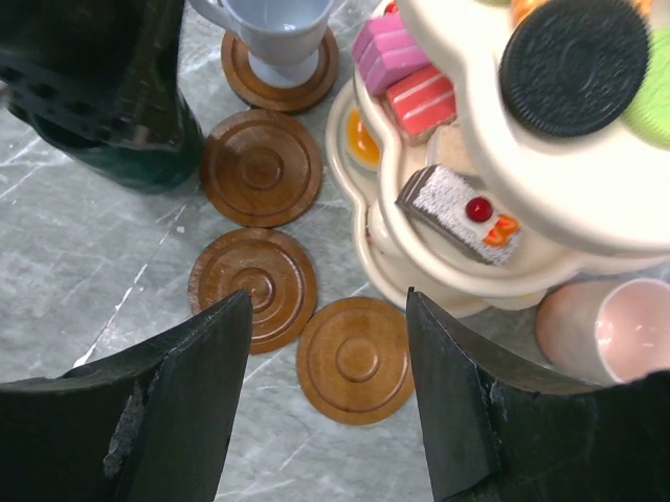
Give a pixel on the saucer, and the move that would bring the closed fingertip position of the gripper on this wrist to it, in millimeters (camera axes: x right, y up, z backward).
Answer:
(358, 359), offset (19, -78, -212)

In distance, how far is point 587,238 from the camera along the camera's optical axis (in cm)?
13.7

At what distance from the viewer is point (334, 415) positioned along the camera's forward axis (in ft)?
1.144

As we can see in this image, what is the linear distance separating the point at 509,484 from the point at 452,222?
0.165m

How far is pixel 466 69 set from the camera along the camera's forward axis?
144 mm

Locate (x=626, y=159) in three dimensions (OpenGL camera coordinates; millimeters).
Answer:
(100, 32, -144)

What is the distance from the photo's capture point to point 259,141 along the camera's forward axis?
37.4 centimetres

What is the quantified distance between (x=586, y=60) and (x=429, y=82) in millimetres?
113

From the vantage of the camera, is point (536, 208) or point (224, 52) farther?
point (224, 52)

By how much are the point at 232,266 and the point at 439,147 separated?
21.0cm

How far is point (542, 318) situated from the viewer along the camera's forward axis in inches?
14.70

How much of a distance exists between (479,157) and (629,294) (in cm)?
28.1

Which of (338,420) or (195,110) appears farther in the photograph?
(195,110)

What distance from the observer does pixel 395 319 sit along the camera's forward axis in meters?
0.365

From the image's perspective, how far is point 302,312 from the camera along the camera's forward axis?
1.168 ft

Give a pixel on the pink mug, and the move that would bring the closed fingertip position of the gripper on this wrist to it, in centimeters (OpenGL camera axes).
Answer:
(612, 329), offset (25.5, -5.7, -22.9)

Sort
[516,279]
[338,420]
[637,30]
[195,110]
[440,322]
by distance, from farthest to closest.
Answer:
[195,110], [338,420], [516,279], [637,30], [440,322]

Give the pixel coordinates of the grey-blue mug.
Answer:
[274,23]

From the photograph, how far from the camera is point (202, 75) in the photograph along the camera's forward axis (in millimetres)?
383

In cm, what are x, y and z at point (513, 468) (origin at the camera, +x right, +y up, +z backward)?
(2.5, -3.2, -6.0)
